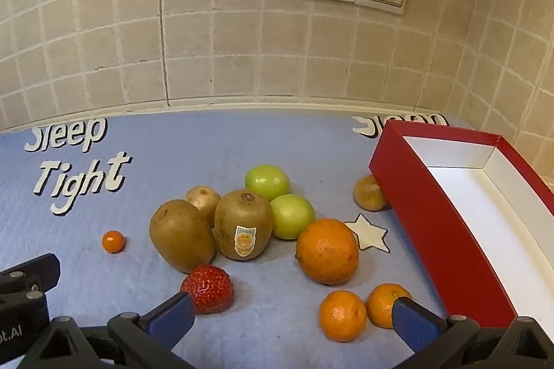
Operator: If a robot told to pick up whichever of the small orange tomato located at (113, 240) or the orange fruit located at (326, 247) is on the left grabbed the wrong one, which did it grab?
Robot: the orange fruit
Operator: With only leftward moves allowed in the camera's view, which of the orange fruit located at (326, 247) or the round brown fruit located at (202, 197) should be moved to close the gap between them?
Robot: the orange fruit
Operator: Sweeping your gaze from the left side of the picture, which of the small orange tomato located at (113, 240) or the round brown fruit located at (202, 197) would you notice later?
Robot: the round brown fruit
